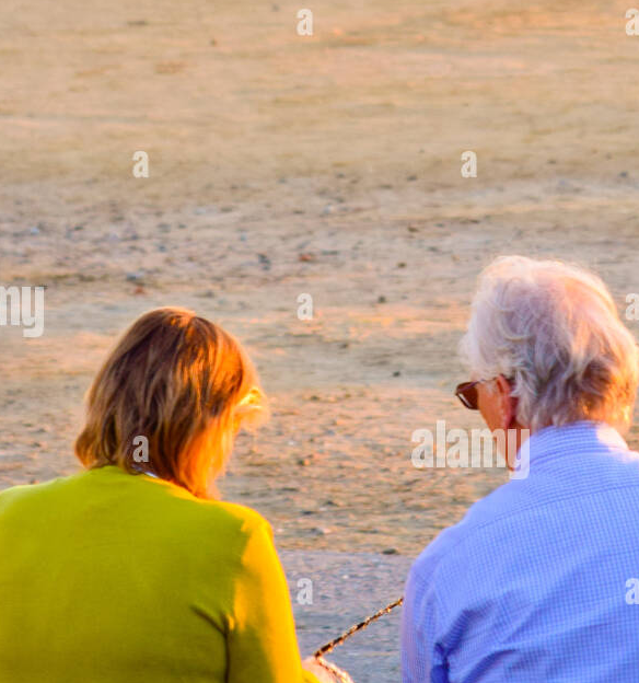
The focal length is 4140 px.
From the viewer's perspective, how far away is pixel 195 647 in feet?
25.5

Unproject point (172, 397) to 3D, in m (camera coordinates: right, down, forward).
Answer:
(-0.28, 0.11, 8.03)

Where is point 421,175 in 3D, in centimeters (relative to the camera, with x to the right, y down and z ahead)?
(90, -145, 3626)

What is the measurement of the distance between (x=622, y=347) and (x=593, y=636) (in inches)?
28.1

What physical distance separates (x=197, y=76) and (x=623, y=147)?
8665mm

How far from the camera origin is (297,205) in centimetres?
3482

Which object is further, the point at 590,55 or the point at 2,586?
the point at 590,55

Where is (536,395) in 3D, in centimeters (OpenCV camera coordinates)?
(39, 10, 745)

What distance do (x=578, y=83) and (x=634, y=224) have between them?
9631 millimetres

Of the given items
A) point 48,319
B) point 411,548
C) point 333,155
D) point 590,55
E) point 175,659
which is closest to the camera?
point 175,659

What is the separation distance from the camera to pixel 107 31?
49239 mm

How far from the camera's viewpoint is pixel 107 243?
1303 inches

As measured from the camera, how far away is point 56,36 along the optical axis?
48.7m

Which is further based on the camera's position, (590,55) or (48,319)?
(590,55)

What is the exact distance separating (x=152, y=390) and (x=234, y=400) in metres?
0.26

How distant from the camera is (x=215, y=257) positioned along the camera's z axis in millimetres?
32021

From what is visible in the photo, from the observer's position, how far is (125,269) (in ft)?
104

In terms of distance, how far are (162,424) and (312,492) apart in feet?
44.1

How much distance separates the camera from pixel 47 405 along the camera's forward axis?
986 inches

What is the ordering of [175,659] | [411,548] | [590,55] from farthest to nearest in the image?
[590,55] > [411,548] > [175,659]

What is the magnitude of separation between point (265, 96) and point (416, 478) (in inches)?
839

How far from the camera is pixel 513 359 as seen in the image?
7.47 m

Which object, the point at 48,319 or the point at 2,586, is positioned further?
the point at 48,319
